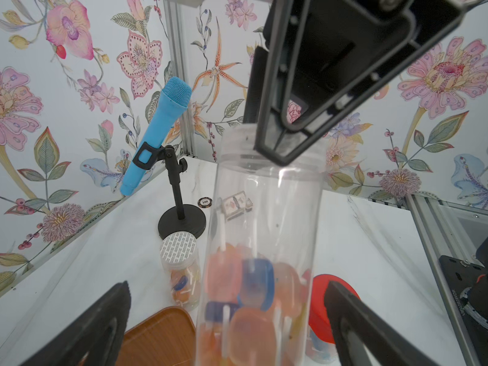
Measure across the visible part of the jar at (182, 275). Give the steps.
True size ≈ 12.5 cm
Endpoints: (176, 232), (187, 311)
Size in pixels = √((187 - 176)² + (311 - 232)²) = 80 px
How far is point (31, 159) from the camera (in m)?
0.395
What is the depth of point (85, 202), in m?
0.510
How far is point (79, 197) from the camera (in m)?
0.494
